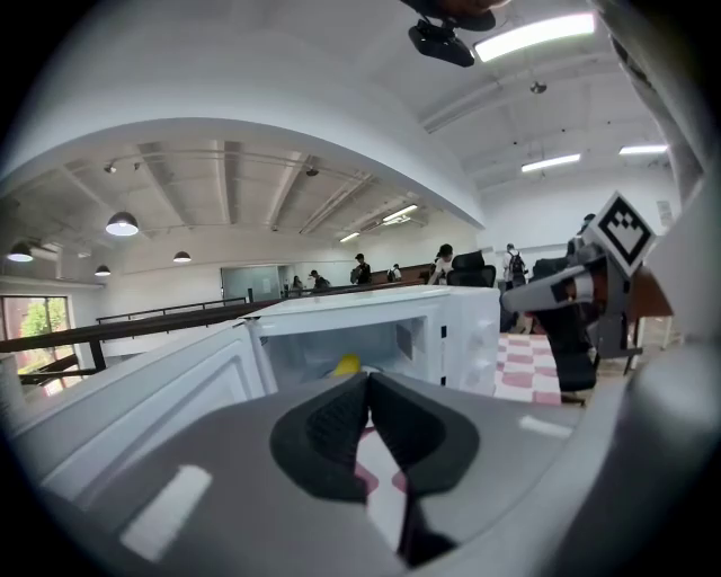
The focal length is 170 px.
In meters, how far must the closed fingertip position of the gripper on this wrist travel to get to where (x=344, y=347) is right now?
0.433

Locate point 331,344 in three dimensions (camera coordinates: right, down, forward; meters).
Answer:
(-0.099, 0.172, 0.512)

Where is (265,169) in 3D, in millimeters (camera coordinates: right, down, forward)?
(-2054, -2515, 2837)

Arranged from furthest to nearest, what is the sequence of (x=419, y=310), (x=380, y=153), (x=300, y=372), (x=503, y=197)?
(x=503, y=197) → (x=380, y=153) → (x=300, y=372) → (x=419, y=310)

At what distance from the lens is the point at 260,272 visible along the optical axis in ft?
16.258

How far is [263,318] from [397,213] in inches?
192.61

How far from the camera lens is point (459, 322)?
26.8cm

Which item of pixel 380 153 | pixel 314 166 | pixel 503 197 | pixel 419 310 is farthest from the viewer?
pixel 503 197

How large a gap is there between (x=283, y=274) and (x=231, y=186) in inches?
112.43

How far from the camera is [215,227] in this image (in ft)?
13.613

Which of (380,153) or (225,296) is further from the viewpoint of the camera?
(225,296)

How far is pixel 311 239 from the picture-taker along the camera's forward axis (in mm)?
5468

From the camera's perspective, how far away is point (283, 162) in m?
2.576

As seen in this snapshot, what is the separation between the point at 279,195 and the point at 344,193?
1.593 metres

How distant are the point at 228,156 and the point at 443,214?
5412 mm

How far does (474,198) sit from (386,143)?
3.039m

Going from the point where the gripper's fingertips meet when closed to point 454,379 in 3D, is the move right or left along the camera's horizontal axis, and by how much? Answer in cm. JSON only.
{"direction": "right", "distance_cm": 16.4}

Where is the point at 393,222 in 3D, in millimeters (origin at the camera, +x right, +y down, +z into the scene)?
(942, -2076, 5026)

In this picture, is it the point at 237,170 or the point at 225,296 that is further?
the point at 225,296

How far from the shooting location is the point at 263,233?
16.147ft

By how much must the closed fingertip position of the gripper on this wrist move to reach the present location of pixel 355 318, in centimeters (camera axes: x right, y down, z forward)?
(-2.0, -0.8, 14.9)

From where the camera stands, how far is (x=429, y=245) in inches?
199.04

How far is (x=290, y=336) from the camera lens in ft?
1.456

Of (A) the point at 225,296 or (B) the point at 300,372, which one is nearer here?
(B) the point at 300,372

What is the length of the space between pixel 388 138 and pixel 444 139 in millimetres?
1878

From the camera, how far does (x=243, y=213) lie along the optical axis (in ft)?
14.067

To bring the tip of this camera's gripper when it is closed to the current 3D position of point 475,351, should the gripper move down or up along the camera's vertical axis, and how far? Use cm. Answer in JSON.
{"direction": "down", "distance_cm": 5.8}
